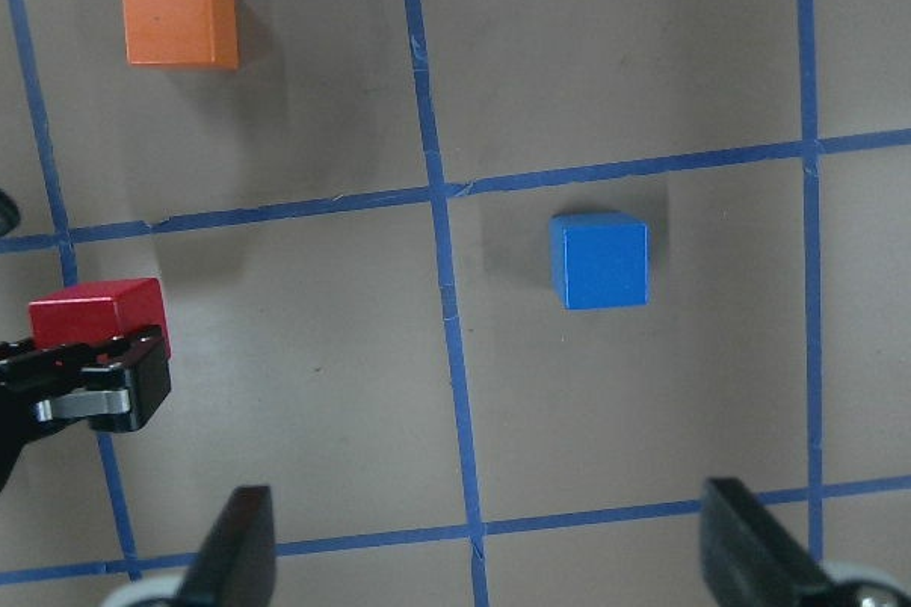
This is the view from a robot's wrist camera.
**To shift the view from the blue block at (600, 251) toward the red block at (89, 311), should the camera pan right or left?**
left

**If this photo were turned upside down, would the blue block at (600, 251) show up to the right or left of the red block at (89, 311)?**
left

